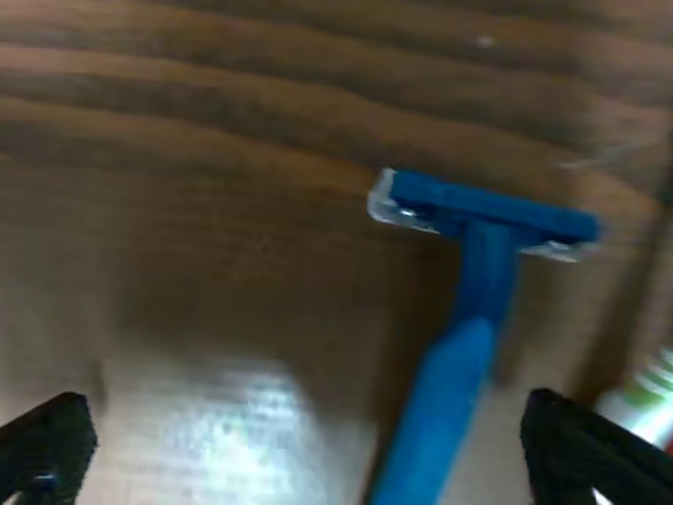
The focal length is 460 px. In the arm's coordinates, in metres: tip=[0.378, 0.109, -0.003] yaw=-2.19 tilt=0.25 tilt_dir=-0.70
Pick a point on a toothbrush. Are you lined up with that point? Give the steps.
Toothbrush: at (668, 387)
Spot straight below the gripper: (291, 394)
Error right in the image ≈ 0.075 m
Error up in the image ≈ 0.009 m
Image right, in the arm's axes = (cos(yaw), sin(yaw)) = (cos(-2.19), sin(-2.19)) = (-0.580, -0.814)
Image up, in the arm's axes = (-sin(yaw), cos(yaw)) = (0.814, -0.580)
Move = error right × image right + error up × image up = 0.075 × (-0.580, -0.814) + 0.009 × (0.814, -0.580) = (-0.036, -0.066) m
New position = tip + move = (0.378, 0.109) + (-0.036, -0.066) = (0.342, 0.043) m
Length of the move = √((-0.036)² + (-0.066)²) = 0.075 m
Lined up (within 0.02 m)? 0.075 ≥ 0.02, so no
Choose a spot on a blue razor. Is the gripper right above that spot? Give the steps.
Blue razor: at (504, 226)
Spot straight below the gripper: (291, 394)
Error right in the image ≈ 0.041 m
Error up in the image ≈ 0.040 m
Image right, in the arm's axes = (cos(yaw), sin(yaw)) = (cos(-2.19), sin(-2.19)) = (-0.580, -0.814)
Image up, in the arm's axes = (-sin(yaw), cos(yaw)) = (0.814, -0.580)
Move = error right × image right + error up × image up = 0.041 × (-0.580, -0.814) + 0.040 × (0.814, -0.580) = (0.009, -0.057) m
New position = tip + move = (0.378, 0.109) + (0.009, -0.057) = (0.387, 0.052) m
Length of the move = √(0.009² + (-0.057)²) = 0.058 m
Lined up (within 0.02 m)? 0.058 ≥ 0.02, so no
